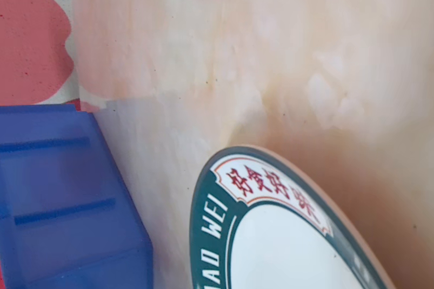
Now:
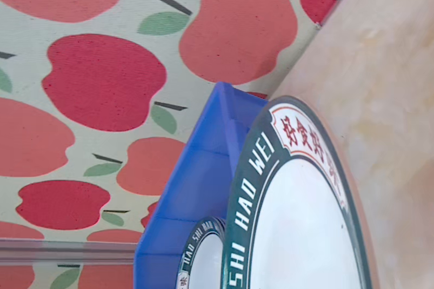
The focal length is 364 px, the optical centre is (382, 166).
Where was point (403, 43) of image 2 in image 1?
out of view
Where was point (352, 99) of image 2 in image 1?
[105, 65]
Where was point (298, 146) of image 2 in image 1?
moved
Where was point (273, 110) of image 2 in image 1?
moved
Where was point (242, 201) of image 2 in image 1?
moved
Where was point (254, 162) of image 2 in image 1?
moved
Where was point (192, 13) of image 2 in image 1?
out of view
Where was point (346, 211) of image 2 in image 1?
moved
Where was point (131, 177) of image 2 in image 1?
hidden
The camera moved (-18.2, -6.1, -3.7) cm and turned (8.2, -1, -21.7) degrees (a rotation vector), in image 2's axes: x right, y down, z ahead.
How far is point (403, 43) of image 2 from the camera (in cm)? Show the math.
Same point in image 1: out of view, so can't triangulate
Depth by eye ≈ 35.9 cm
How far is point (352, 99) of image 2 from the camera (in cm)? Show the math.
Same point in image 1: (105, 65)
Lens distortion: small, but non-square pixels can throw off triangulation
Depth by eye ≈ 40.4 cm
